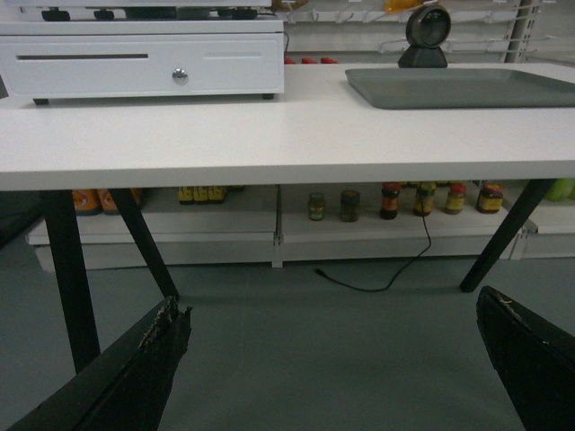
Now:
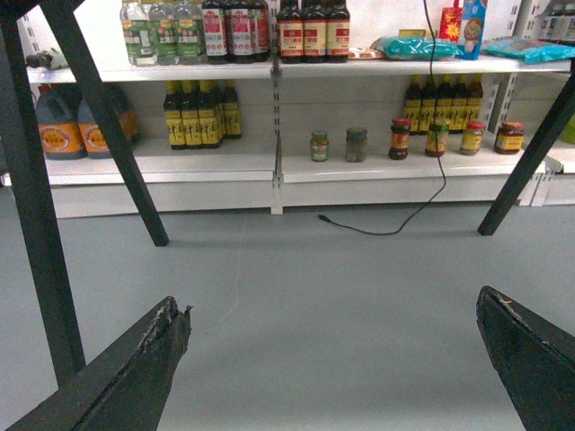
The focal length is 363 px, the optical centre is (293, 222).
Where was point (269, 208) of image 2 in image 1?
[269, 262]
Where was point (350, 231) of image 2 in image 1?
[344, 287]
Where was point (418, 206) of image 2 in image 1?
[407, 261]
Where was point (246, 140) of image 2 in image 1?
[249, 195]
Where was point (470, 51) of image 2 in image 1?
hidden
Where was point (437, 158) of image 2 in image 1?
[423, 219]
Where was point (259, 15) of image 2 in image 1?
hidden
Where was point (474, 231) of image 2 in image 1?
[457, 288]
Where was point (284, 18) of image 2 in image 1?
hidden
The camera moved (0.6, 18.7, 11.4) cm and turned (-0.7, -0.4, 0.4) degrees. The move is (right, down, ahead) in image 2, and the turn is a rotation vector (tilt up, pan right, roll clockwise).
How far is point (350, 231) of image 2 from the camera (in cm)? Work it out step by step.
In image 1: (344, 287)
Lens distortion: small
Without the rotation = (344, 287) rotated by (0.7, 0.4, -0.4) degrees = (347, 282)
Disparity in y = 282 - 231 = 51 px
Pixels from centre = 282 - 222 = 60 px
Depth = (focal length × move down - pixels from centre × move ahead) / disparity = (363 × 18.7 - 60 × 11.4) / 51 = (6788.1 - 684) / 51 = 6104.1 / 51 = 119.7 cm
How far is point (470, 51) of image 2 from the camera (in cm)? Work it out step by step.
In image 1: hidden, so can't triangulate
Depth by eye ≈ 111.7 cm
